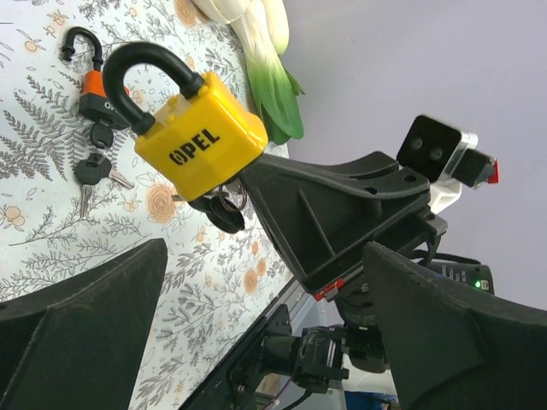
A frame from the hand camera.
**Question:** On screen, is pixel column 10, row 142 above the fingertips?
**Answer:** Yes.

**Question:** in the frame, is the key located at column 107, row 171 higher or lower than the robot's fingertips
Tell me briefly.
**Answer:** In the frame, the key located at column 107, row 171 appears higher than the robot's fingertips.

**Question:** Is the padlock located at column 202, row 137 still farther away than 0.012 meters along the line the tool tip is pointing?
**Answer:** yes

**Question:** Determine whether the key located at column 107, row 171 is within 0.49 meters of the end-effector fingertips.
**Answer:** yes

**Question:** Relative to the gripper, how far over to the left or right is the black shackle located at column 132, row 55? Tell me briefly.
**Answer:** From here, 0.047 meters to the left.

